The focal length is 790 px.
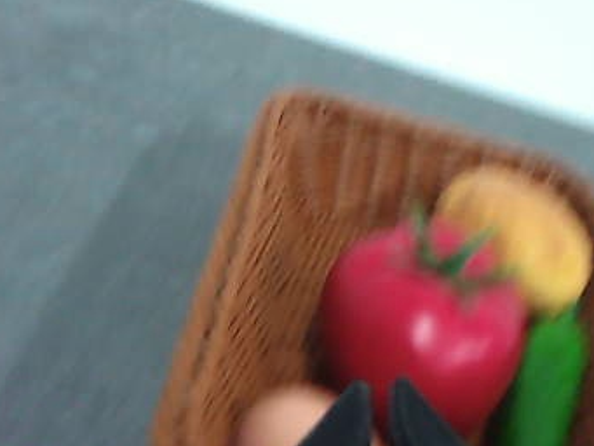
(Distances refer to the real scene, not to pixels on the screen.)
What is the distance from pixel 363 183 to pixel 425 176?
0.121ft

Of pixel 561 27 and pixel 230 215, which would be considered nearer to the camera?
pixel 230 215

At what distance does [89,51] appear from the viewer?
58.4 cm

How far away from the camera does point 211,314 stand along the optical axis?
272mm

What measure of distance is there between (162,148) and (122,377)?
197mm

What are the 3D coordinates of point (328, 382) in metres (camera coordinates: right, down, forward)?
(0.013, 0.067, 0.333)

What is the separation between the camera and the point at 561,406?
313 millimetres

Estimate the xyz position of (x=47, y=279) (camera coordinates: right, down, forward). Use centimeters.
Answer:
(-10.8, 2.5, 36.2)

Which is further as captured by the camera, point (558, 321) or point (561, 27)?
point (561, 27)

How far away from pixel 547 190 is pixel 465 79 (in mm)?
317

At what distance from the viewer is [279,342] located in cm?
34.7

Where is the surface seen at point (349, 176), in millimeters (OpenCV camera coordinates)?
(30, -26, 448)

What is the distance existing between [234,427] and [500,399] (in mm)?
118

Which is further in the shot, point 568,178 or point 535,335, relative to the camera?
point 568,178

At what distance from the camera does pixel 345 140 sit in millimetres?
444

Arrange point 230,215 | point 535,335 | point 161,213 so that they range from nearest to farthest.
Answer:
1. point 230,215
2. point 535,335
3. point 161,213

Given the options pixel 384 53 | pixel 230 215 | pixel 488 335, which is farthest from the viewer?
pixel 384 53

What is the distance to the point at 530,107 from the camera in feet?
2.452

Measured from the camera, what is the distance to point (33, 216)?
39.8 cm

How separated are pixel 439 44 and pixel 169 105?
0.969 feet

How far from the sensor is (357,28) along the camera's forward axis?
72.7cm

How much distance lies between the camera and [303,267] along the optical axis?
0.400 meters

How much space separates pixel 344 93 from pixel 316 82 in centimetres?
2.5
